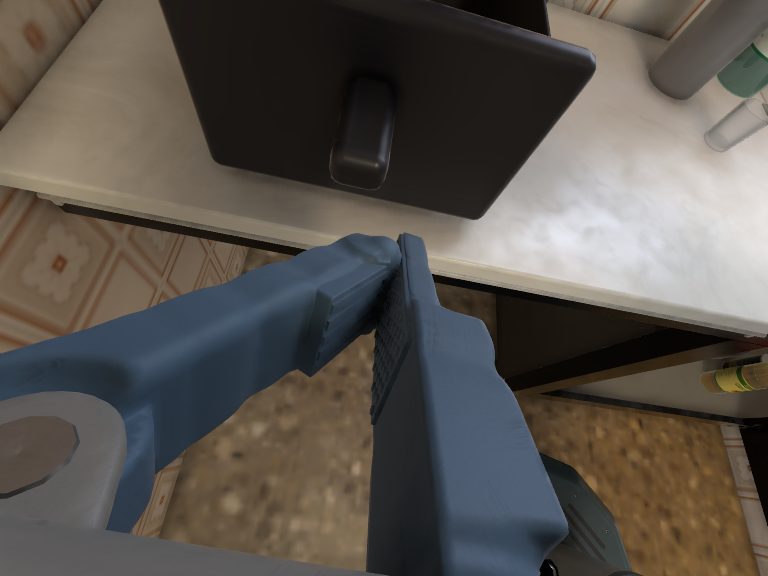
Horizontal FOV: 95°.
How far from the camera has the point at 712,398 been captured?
3.778 feet

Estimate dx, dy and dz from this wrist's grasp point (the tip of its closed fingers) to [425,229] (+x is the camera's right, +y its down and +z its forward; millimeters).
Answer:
(39, -47, 195)

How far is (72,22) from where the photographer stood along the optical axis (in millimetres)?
347

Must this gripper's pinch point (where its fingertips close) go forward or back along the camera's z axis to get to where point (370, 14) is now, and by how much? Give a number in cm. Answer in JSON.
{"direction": "forward", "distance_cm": 4.0}

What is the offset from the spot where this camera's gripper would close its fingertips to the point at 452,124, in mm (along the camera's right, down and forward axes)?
(46, -102, 94)

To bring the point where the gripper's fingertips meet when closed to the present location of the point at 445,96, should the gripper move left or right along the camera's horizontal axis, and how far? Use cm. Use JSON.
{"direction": "right", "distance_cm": 3.8}

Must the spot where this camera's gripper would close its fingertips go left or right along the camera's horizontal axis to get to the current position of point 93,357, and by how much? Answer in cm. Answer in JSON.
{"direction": "left", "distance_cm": 4.3}

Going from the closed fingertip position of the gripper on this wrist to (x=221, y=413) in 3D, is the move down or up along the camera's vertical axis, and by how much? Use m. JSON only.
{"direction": "down", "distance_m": 0.036}

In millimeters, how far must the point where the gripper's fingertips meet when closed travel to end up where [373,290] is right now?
36

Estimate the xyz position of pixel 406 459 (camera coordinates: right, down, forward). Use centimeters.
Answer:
(0.4, 3.0, 6.2)

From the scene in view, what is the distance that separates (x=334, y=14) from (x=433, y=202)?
16.2 cm

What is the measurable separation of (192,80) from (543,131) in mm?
235

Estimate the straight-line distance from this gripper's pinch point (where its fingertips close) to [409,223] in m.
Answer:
0.202

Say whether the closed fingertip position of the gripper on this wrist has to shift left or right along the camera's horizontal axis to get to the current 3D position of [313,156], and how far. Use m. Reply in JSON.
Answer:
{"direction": "left", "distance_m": 0.057}

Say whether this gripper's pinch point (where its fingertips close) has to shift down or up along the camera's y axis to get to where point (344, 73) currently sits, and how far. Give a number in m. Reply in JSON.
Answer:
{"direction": "up", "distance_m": 0.121}

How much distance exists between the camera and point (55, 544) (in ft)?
0.090

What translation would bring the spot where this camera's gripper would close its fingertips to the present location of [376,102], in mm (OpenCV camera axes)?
(-5, -97, 57)

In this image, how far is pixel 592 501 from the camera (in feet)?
2.822

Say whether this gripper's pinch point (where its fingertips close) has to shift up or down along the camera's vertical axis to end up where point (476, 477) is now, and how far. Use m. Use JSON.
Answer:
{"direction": "down", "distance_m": 0.036}

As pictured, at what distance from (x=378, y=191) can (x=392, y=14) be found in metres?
0.138
